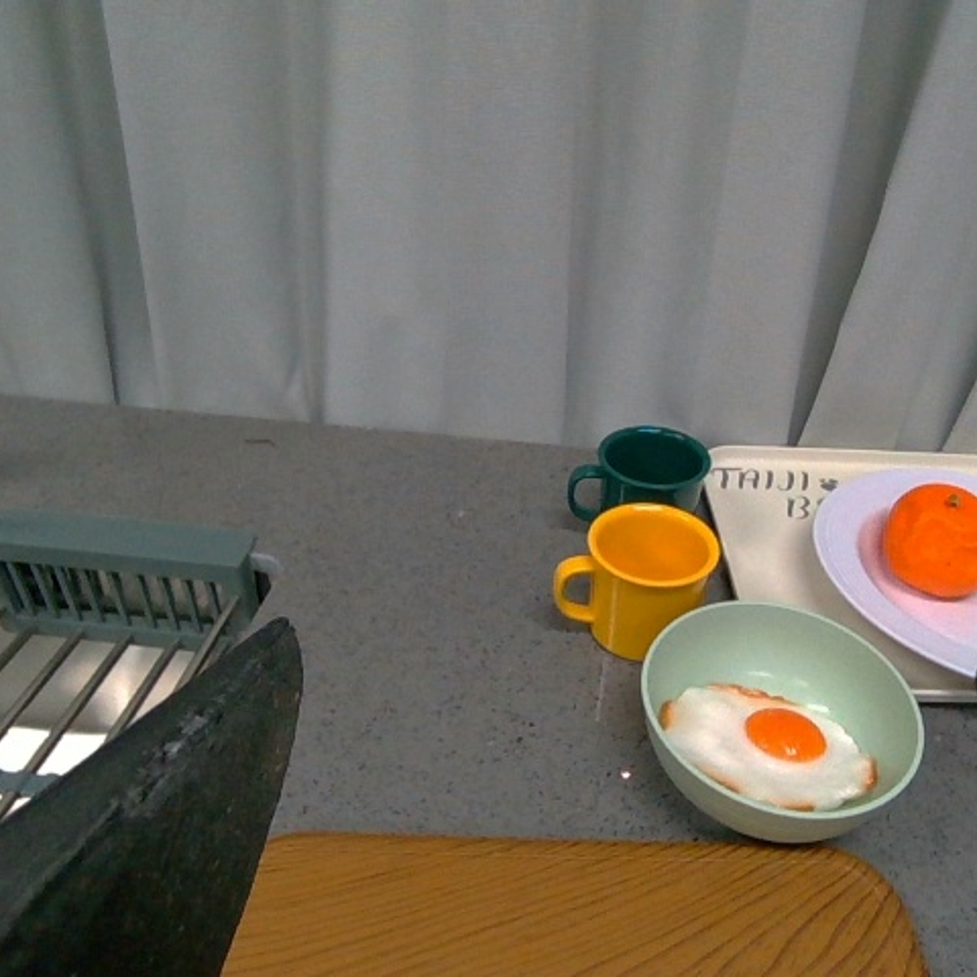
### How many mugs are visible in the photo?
There are two mugs visible in the photo.

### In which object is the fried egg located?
The fried egg is located in the pale green bowl.

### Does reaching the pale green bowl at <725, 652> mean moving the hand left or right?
right

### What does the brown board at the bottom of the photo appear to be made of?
The brown board appears to be made of wood.

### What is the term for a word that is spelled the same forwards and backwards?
A palindrome

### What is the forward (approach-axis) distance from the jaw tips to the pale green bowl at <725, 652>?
26.7 centimetres

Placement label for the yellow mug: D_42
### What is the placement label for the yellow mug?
The placement label for the yellow mug is D_42.

